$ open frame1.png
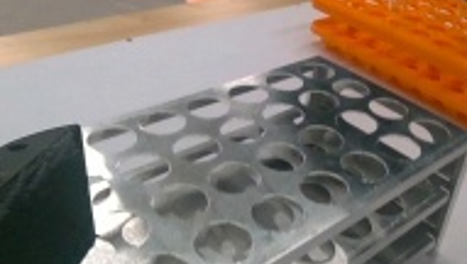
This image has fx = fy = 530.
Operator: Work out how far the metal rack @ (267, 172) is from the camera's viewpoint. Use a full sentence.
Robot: The metal rack @ (267, 172) sits 200 millimeters from the camera.
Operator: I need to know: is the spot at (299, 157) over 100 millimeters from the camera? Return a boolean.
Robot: true
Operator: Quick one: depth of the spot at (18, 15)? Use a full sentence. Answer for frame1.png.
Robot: Judging by eye, the spot at (18, 15) is 2247 millimeters from the camera.
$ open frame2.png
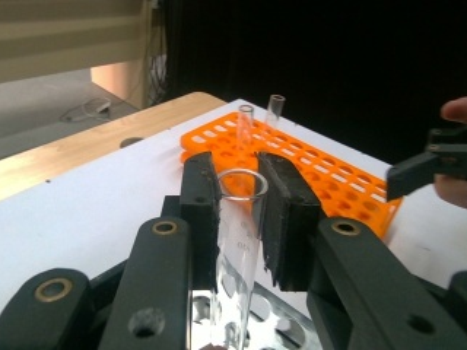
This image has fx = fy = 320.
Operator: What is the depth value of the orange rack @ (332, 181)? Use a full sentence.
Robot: In this image, the depth of the orange rack @ (332, 181) is roughly 365 millimeters.
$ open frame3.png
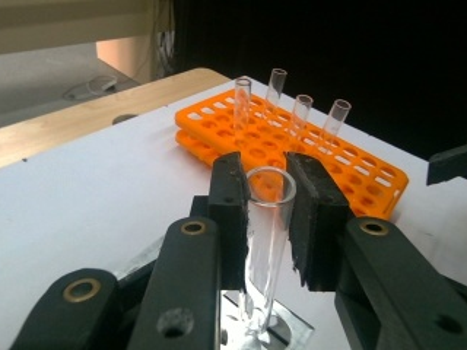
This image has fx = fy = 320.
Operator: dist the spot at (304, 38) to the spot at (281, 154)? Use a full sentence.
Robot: As the crow flies, the spot at (304, 38) to the spot at (281, 154) is 932 millimeters.
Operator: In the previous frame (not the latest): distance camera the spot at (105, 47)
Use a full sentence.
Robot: The estimated depth of the spot at (105, 47) from the camera is 1543 millimeters.
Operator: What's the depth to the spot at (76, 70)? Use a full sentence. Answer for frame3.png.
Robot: The spot at (76, 70) has a depth from the camera of 1942 millimeters.
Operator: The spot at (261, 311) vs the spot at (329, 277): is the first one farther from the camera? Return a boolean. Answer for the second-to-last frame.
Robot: true
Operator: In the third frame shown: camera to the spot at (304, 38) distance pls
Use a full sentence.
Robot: From the lens, the spot at (304, 38) is about 1116 millimeters away.
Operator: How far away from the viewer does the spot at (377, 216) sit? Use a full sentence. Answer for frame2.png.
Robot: The distance from the camera to the spot at (377, 216) is 330 millimeters.
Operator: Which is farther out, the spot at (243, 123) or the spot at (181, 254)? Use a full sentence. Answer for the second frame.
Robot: For the spot at (243, 123) versus the spot at (181, 254), the deeper object is the spot at (243, 123).
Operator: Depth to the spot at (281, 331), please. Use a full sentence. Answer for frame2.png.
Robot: The spot at (281, 331) lies at roughly 186 millimeters from the camera.
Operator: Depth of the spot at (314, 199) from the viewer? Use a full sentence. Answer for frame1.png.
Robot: In camera coordinates, the spot at (314, 199) has a depth of 190 millimeters.
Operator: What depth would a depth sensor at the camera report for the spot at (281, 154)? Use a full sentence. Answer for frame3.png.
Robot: The image puts the spot at (281, 154) at a depth of 331 millimeters.
